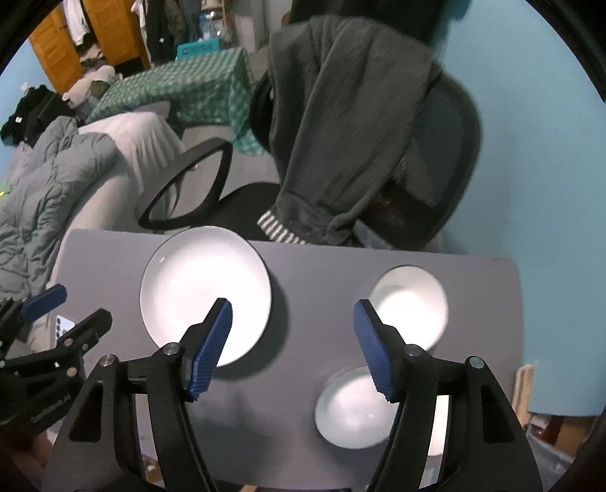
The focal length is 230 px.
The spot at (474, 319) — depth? That's 0.281 meters.
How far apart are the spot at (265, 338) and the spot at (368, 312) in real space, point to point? I'd say 0.211 meters.
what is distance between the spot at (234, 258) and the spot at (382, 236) 0.335 meters
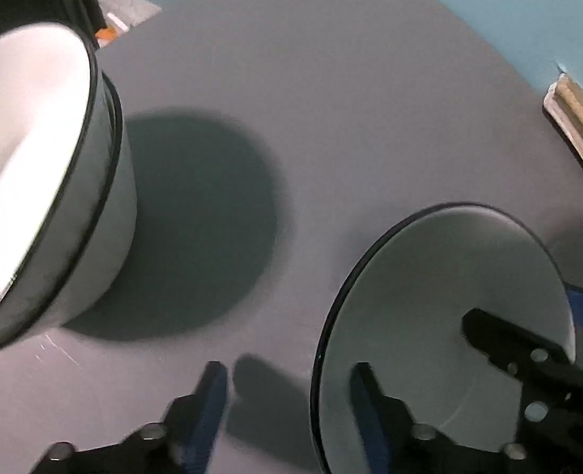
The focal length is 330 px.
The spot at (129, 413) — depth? That's 0.102 meters.
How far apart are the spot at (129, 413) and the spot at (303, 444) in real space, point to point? I'd say 0.070 meters.
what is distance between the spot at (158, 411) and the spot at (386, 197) 0.128 meters
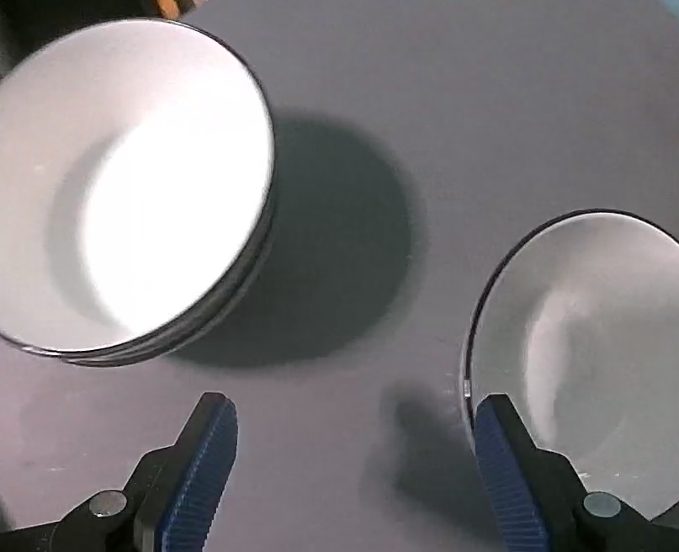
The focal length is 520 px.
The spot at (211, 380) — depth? That's 0.187 meters.
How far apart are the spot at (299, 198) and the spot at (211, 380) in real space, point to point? I'd say 0.079 meters.
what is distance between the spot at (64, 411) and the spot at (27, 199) 0.084 meters
